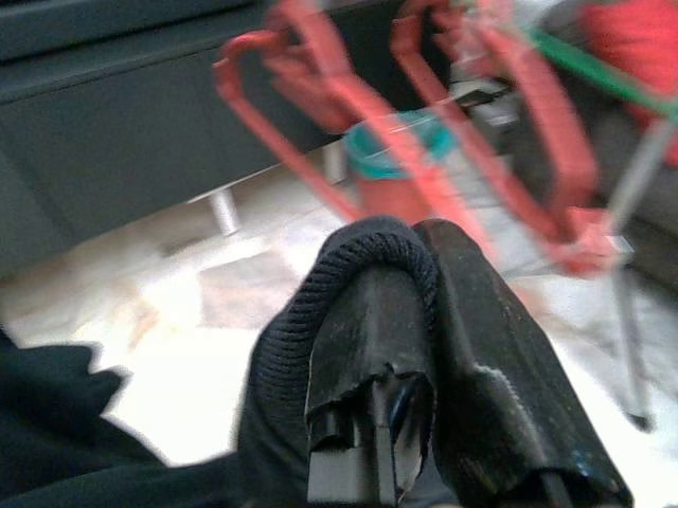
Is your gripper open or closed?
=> Closed
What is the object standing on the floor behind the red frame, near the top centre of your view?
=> A red bin with a teal liner
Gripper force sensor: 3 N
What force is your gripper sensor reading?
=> My gripper force sensor reads 3 N.
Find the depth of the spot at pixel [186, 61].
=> about 86.8 centimeters
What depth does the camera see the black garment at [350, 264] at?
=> about 6.9 centimeters
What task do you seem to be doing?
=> Handling a piece of laundry
